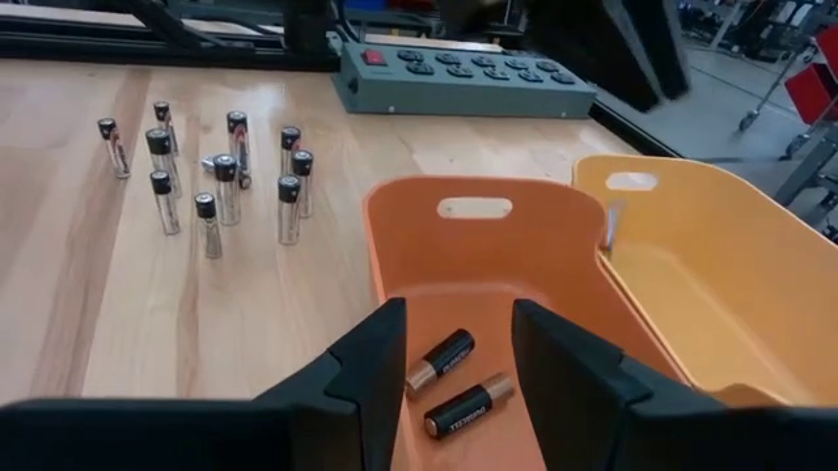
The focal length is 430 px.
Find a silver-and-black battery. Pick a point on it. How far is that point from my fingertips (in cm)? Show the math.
Where the fingertips would meet: at (462, 310), depth ≈ 10.9 cm
Silver-and-black battery: at (109, 131), depth ≈ 28.7 cm
Forward = object depth - fingertip depth = 28.7 - 10.9 = 17.8 cm
Right of the fingertips ≈ -22.4 cm
Down from the fingertips ≈ -9.1 cm
Straight-line distance = sqrt(forward^2 + right^2 + down^2) = sqrt(17.8^2 + (-22.4)^2 + (-9.1)^2) = 30.0 cm
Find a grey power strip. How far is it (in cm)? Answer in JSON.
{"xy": [394, 79], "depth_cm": 45.2}
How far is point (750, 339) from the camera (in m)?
0.285
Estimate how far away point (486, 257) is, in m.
0.271
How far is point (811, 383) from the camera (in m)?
0.252
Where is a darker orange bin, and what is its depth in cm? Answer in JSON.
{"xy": [464, 262], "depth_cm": 27.0}
